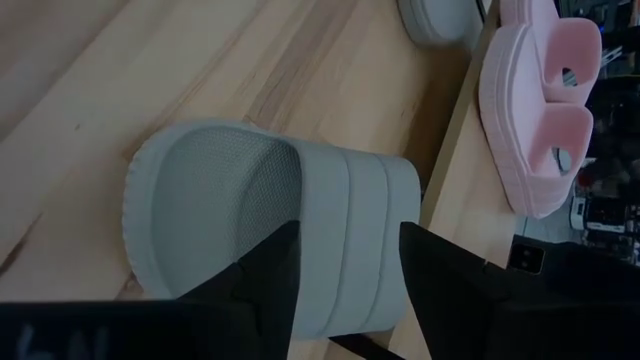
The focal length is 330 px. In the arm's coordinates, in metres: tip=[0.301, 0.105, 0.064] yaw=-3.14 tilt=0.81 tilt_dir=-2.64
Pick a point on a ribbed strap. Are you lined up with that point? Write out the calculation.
Ribbed strap: at (350, 240)
Spot straight below the gripper: (260, 224)
Offset right in the image ≈ 0.028 m
Offset up in the image ≈ -0.007 m
Image right, in the arm's axes = (cos(yaw), sin(yaw)) = (cos(-3.14), sin(-3.14)) = (-1.000, -0.002)
Image up, in the arm's axes = (-sin(yaw), cos(yaw)) = (0.002, -1.000)
Move = offset right × image right + offset up × image up = 0.028 × (-1.000, -0.002) + (-0.007) × (0.002, -1.000) = (-0.028, 0.007) m
Goal = tip + move = (0.301, 0.105) + (-0.028, 0.007) = (0.273, 0.112) m
Distance to move = √((-0.028)² + 0.007²) = 0.029 m
Lined up (within 0.02 m)? 0.029 ≥ 0.02, so no
